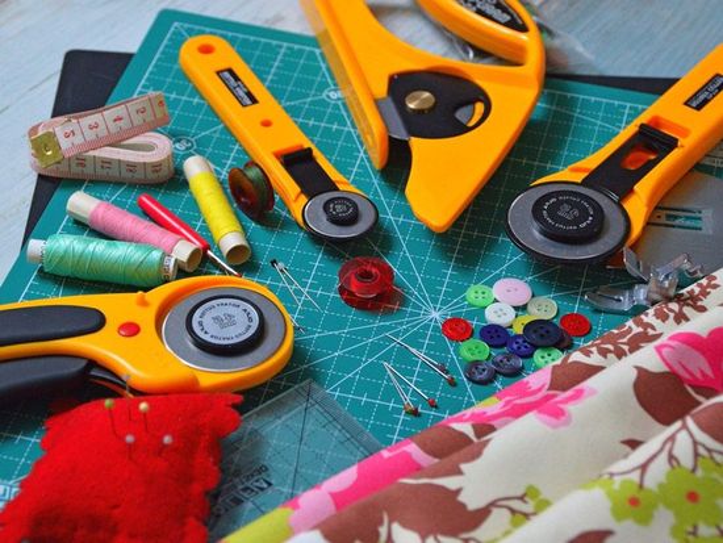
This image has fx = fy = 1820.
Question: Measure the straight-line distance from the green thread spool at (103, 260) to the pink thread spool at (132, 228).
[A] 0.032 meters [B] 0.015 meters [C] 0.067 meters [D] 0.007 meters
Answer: [A] 0.032 meters

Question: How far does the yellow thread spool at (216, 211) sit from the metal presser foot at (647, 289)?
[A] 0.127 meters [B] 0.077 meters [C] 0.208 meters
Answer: [C] 0.208 meters

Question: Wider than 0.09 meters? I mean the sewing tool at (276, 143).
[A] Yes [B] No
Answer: [B] No

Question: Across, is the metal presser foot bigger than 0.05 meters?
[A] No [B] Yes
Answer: [A] No

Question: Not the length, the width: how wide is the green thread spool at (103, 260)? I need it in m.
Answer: 0.019 meters.

